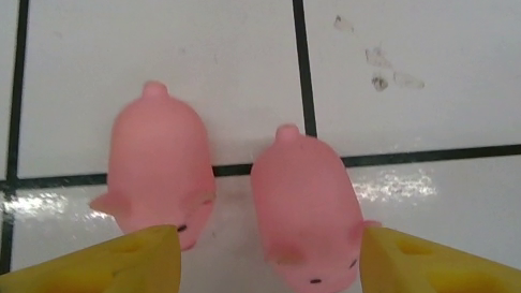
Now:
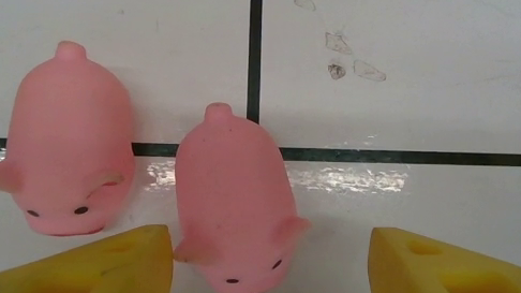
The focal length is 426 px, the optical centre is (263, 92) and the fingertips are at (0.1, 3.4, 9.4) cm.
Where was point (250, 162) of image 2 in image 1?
[323, 172]
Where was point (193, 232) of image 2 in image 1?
[278, 240]
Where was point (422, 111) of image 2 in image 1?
[460, 111]
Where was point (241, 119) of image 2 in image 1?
[305, 136]
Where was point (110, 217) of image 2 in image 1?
[200, 233]
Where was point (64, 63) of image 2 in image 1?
[151, 100]
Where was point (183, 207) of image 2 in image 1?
[264, 219]
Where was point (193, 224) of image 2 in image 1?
[277, 233]
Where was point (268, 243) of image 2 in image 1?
[342, 244]
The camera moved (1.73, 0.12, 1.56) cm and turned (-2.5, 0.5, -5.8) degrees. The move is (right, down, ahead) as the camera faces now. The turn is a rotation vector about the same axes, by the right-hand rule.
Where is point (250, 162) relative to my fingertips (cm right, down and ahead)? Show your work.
Same point in image 1: (323, 172)
Lens distortion: small
With the camera's turn undone = (323, 172) rotated by (2.5, -0.5, 5.8) degrees = (311, 158)
Disparity in x = 311 − 250 = 61 px
Pixels from centre = 311 − 263 = 48 px
Depth = (focal length × move right − pixels from centre × move ahead) / disparity = (426 × 1.73 − 48 × 1.56) / 61 = (736.98 − 74.88) / 61 = 662.1 / 61 = 10.9 cm
Right of the camera = (x − centre x) × depth / focal length = (250 − 263) × 10.9 / 426 = -0.3 cm
Down from the camera = (y − centre y) × depth / focal length = (162 − 92) × 10.9 / 426 = 1.8 cm
Offset = (right, down, depth) − fingertips = (-0.3, 1.8, 10.9) − (0.1, 3.4, 9.4) = (-0.4, -1.6, 1.5) cm
Would closing now pinch that exact spot? no
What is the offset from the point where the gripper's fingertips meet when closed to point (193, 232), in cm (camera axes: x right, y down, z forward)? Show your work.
Same point in image 1: (278, 240)
Lens distortion: small
With the camera's turn undone = (278, 240) rotated by (2.5, -0.5, 5.8) degrees = (260, 220)
Disparity in x = 260 − 193 = 67 px
Pixels from centre = 260 − 263 = -3 px
Depth = (focal length × move right − pixels from centre × move ahead) / disparity = (426 × 1.73 − (-3) × 1.56) / 67 = (736.98 − (-4.68)) / 67 = 741.66 / 67 = 11.1 cm
Right of the camera = (x − centre x) × depth / focal length = (193 − 263) × 11.1 / 426 = -1.8 cm
Down from the camera = (y − centre y) × depth / focal length = (232 − 92) × 11.1 / 426 = 3.6 cm
Offset = (right, down, depth) − fingertips = (-1.8, 3.6, 11.1) − (0.1, 3.4, 9.4) = (-1.9, 0.2, 1.7) cm
Would closing now pinch that exact spot? maybe
